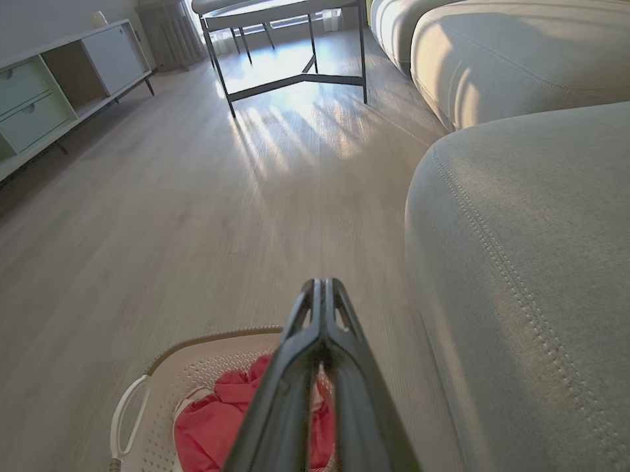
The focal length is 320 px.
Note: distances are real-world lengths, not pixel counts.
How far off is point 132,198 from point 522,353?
135.3cm

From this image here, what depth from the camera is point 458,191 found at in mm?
354

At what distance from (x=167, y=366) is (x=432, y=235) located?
422mm

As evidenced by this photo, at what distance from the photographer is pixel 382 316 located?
0.632m

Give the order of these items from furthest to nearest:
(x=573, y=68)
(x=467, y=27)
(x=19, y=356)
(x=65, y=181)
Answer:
(x=65, y=181)
(x=467, y=27)
(x=19, y=356)
(x=573, y=68)

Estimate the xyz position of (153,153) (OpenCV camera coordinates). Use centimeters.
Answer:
(-78.8, -40.5, 157.4)

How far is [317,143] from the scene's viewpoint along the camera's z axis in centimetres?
129.9

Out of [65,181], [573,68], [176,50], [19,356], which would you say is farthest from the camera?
[176,50]

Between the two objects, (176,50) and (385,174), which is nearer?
(385,174)

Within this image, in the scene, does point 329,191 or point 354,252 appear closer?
point 354,252

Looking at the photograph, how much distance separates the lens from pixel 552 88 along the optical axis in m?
0.543

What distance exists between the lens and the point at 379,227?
0.835 meters

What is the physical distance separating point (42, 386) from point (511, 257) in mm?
890

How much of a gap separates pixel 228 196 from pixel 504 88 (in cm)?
85.2

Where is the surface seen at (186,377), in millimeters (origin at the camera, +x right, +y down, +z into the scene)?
(-197, 216, 494)

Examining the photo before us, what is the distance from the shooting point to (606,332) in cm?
19.9

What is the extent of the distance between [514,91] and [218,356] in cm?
73.3

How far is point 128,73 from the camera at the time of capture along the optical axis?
7.148 ft

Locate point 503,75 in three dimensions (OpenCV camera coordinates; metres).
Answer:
(0.401, -0.343, 0.672)

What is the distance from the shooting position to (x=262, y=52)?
3035 millimetres

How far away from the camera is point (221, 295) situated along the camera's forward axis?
765mm

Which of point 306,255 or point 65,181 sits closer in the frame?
point 306,255

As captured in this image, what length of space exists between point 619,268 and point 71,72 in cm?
251.1
